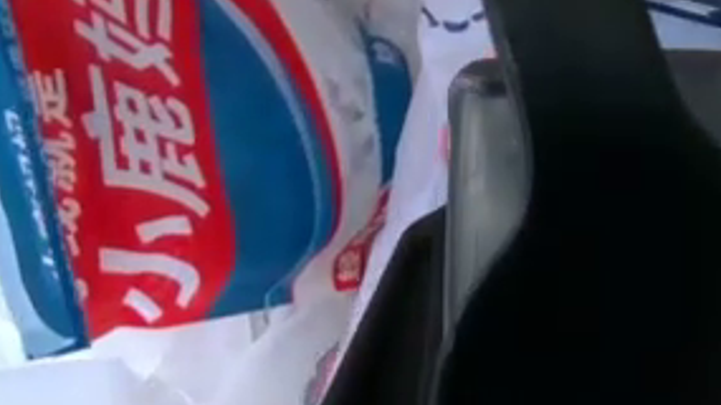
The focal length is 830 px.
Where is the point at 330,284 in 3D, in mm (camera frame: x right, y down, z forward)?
(-9, 28, 284)

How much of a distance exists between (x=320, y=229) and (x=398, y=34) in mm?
76

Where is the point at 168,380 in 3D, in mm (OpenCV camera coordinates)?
(-66, 63, 302)

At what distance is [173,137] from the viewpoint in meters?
0.229

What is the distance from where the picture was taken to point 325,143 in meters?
0.258

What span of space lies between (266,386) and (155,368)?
3.8 cm

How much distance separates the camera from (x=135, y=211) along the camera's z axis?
8.58 inches

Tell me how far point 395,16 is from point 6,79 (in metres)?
0.130

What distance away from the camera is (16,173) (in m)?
0.202

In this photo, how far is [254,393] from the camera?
0.999 feet

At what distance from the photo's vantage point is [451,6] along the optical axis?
0.194 meters

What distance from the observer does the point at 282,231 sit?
9.70 inches

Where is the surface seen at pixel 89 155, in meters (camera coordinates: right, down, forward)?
(-0.063, -0.010, 0.214)

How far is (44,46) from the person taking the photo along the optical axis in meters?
0.213

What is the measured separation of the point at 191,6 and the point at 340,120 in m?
0.052

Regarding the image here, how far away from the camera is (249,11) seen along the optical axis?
0.256m

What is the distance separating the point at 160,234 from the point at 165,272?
0.010 metres
